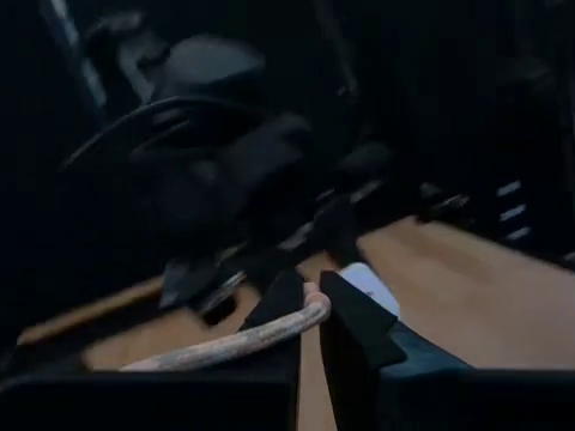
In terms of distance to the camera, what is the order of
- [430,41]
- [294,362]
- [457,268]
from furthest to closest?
1. [430,41]
2. [457,268]
3. [294,362]

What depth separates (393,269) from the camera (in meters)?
0.541

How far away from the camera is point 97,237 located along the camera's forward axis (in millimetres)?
1090

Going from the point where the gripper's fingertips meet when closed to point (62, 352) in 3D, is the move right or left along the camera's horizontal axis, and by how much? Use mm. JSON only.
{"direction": "left", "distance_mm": 357}

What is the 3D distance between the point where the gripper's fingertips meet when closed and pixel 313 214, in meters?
0.180

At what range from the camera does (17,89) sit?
991 mm

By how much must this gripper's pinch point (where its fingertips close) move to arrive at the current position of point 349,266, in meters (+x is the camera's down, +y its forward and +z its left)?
(0.015, 0.161, -0.038)

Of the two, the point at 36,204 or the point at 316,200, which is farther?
the point at 36,204

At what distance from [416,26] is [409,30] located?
0.043 ft

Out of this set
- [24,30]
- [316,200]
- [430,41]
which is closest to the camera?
[316,200]

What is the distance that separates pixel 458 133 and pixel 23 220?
111.6 cm

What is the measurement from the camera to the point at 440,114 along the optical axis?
0.666m

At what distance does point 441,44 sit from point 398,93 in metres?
0.105

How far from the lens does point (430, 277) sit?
49.4cm

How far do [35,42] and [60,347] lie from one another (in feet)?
2.722

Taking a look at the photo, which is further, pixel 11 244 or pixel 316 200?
pixel 11 244

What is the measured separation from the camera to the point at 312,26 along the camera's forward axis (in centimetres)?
104.0

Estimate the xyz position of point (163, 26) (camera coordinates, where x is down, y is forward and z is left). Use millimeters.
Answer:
(-495, 1001, 325)

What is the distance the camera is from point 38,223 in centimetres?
106.2

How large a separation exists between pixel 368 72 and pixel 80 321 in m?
0.653

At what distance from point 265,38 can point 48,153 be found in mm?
669

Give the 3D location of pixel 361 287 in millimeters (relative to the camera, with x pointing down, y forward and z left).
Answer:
(46, 251, -47)

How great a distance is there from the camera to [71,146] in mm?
1036

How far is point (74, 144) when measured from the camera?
1.036 meters

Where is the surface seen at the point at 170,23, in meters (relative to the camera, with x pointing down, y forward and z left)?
(-0.505, 1.003, 0.307)

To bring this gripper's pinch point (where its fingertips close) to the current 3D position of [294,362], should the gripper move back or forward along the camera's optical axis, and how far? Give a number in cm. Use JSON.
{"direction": "back", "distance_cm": 4.9}
